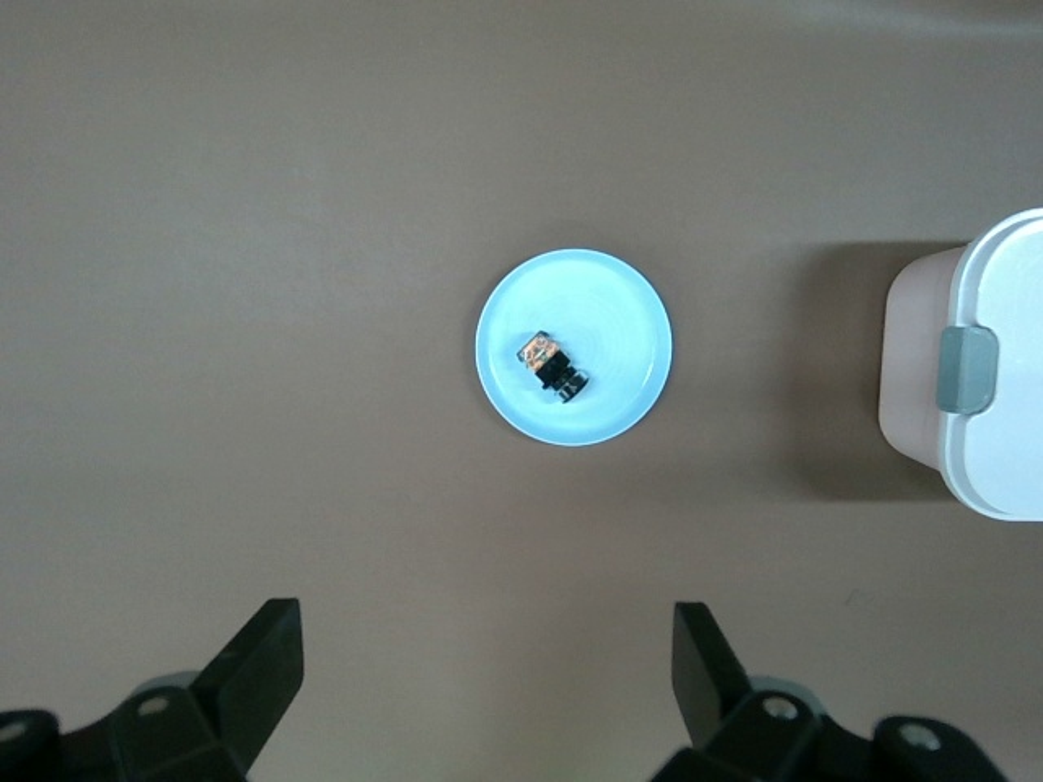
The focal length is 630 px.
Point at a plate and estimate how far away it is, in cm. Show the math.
Pixel: (628, 318)
Edges: (475, 347), (672, 347)
Size in pixels = 672 - 475 = 197 px
Real size ~ 18.8 cm
Depth = focal length * real size / size in pixels = 630 * 18.8 / 197 = 60.1 cm
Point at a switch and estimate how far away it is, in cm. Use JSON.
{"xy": [550, 365], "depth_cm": 58.6}
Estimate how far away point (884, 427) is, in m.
0.610
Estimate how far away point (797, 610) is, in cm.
65.2
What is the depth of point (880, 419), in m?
0.611
